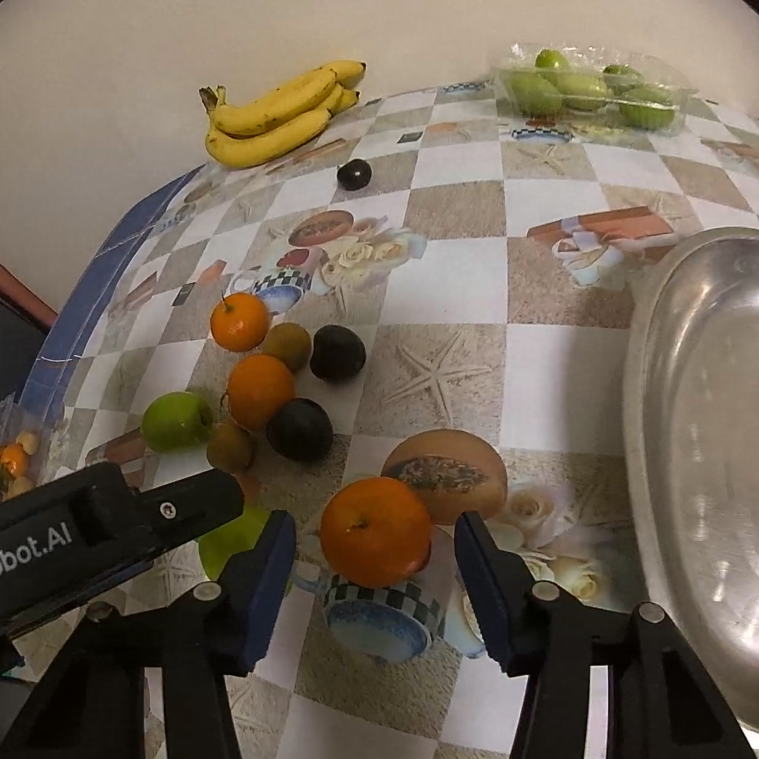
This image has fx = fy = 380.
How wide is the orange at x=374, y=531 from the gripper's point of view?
1.5 in

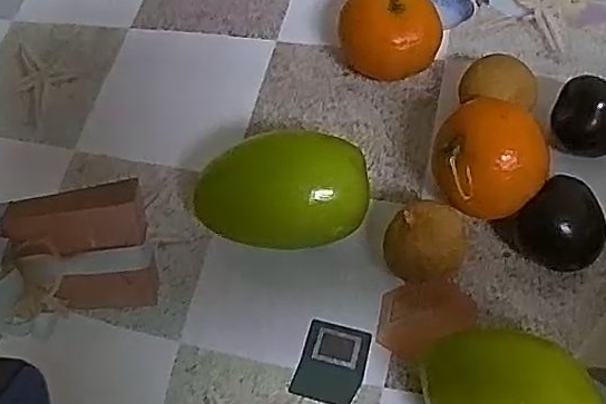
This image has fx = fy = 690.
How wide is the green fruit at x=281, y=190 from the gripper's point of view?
1.4 in

